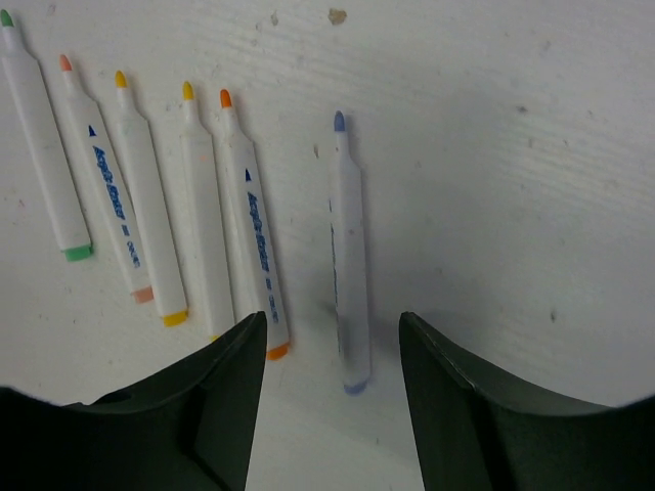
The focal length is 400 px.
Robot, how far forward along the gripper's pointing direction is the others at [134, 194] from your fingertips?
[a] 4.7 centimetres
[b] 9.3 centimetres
[a]
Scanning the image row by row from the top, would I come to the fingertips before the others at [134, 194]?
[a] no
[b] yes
[a]
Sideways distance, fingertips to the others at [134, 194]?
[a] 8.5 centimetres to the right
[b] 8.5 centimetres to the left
[b]
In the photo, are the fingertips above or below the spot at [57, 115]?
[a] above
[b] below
[b]
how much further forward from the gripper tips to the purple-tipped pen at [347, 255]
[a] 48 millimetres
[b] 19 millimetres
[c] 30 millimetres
[b]
